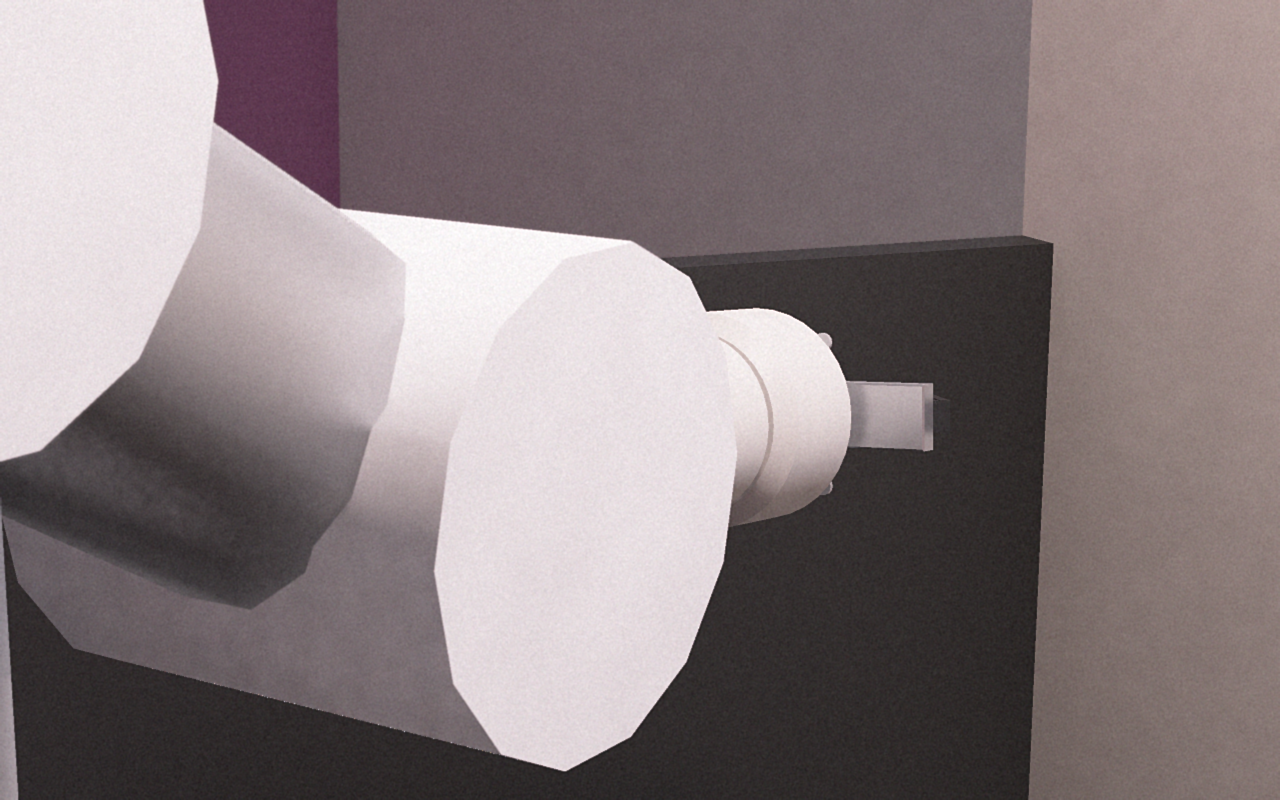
Depth reading at pixel (1162, 156) (cm)? Roughly is fine.

Roughly 83 cm.

Depth reading at pixel (439, 391) (cm)? Roughly is fine.

Roughly 48 cm.

Depth reading at pixel (209, 256) (cm)? Roughly is fine.

Roughly 44 cm.

Depth reading at pixel (690, 553) (cm)? Roughly is fine.

Roughly 55 cm.

Depth reading at pixel (1102, 315) (cm)? Roughly is fine.

Roughly 87 cm.

